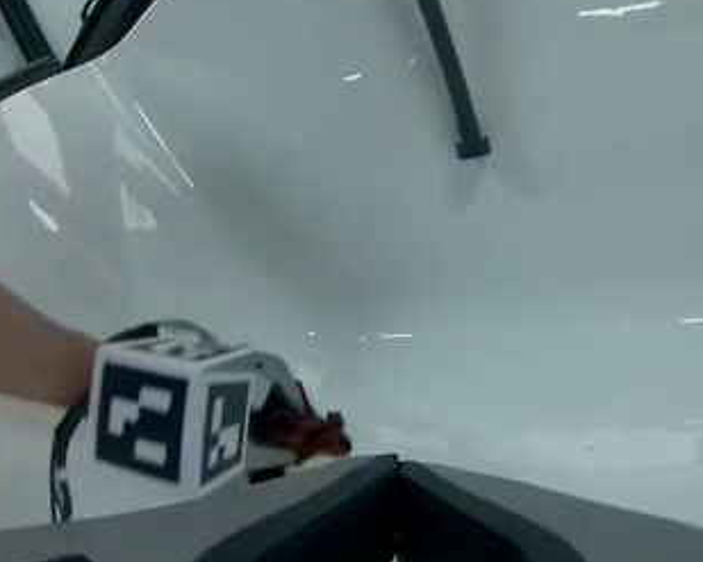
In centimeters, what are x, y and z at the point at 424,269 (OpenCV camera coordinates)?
(6.5, -1.1, 30.5)

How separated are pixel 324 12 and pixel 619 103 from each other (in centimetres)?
22.4

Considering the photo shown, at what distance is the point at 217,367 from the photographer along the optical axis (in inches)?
6.17

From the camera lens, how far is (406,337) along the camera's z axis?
0.347m

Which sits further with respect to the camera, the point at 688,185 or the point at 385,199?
the point at 385,199

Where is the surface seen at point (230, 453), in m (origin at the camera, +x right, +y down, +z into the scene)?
(-0.065, 0.090, 0.166)

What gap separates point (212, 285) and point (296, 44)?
0.270 meters

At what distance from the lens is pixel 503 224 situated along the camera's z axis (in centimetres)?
24.9

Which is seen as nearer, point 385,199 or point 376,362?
point 385,199

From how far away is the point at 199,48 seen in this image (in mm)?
297

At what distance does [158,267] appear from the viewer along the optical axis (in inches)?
15.26

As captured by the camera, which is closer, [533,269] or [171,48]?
[533,269]

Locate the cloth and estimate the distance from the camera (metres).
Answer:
(303, 437), 0.265 metres

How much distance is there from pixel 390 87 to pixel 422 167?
2.58 inches

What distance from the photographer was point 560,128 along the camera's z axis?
7.70 inches

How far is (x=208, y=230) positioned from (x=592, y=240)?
1.278 feet

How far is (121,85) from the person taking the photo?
0.350 m

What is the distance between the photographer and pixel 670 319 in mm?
202
